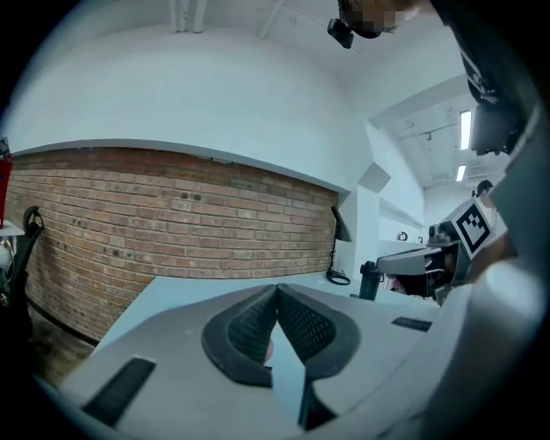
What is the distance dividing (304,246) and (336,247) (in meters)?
0.34

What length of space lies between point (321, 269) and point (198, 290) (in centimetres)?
86.3

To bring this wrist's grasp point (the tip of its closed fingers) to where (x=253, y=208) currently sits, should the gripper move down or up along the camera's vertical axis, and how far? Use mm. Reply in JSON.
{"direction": "up", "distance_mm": 112}

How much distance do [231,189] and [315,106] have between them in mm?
972

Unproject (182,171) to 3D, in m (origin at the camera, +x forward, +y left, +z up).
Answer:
(0.586, 0.493, 0.252)

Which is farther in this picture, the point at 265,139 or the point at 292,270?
the point at 292,270

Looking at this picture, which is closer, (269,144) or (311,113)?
(269,144)

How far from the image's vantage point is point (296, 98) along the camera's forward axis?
77.3 centimetres

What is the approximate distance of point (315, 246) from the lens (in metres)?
0.94

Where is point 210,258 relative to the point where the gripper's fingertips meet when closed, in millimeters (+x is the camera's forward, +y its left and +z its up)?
(522, 353, -160)

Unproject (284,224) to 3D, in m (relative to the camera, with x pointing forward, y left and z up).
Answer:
(0.828, -0.059, -0.041)

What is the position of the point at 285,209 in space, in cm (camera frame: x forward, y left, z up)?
(83.8, -7.1, 6.0)

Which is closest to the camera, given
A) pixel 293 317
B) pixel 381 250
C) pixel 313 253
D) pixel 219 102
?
pixel 293 317

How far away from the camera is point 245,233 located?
2.366ft

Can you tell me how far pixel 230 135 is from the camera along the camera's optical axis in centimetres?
57.0

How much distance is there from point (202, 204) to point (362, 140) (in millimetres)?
1244

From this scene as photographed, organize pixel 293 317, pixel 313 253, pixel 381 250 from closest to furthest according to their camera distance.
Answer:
pixel 293 317
pixel 313 253
pixel 381 250

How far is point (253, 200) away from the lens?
2.453ft

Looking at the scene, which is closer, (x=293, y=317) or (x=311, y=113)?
(x=293, y=317)

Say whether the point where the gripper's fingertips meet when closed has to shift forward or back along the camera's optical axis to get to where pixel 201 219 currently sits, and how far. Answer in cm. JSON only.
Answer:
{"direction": "forward", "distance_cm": 51.5}

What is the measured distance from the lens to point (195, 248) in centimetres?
60.4

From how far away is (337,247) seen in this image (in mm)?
1009

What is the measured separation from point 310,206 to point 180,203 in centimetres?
82.9

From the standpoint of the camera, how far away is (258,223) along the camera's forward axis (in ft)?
2.48

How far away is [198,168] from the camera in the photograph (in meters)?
0.62

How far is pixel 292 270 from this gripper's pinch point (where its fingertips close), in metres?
0.80

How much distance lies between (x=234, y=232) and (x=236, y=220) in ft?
0.23
